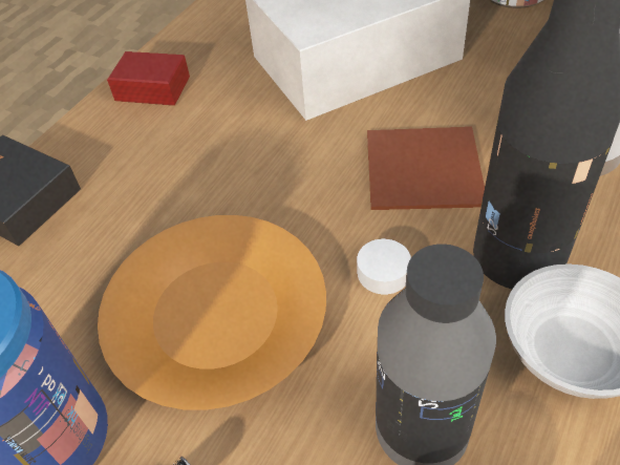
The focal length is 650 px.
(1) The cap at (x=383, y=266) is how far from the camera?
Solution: 432 mm
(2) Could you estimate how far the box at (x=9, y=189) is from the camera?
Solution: 482 mm
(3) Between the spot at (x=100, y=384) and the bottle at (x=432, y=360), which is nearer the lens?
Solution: the bottle at (x=432, y=360)
